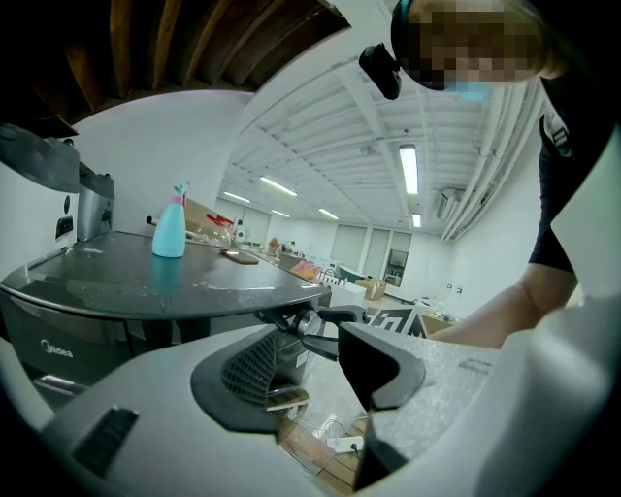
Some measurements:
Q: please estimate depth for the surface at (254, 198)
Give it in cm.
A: I'd estimate 533.9cm.
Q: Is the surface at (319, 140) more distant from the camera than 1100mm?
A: Yes.
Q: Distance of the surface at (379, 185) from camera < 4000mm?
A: Yes.
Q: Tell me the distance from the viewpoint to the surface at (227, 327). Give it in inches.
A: The camera is 6.2in from the surface at (227, 327).
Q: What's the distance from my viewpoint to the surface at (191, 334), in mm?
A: Depth: 124mm.
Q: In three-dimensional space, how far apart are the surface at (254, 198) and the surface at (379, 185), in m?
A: Around 4.448m, point to point.
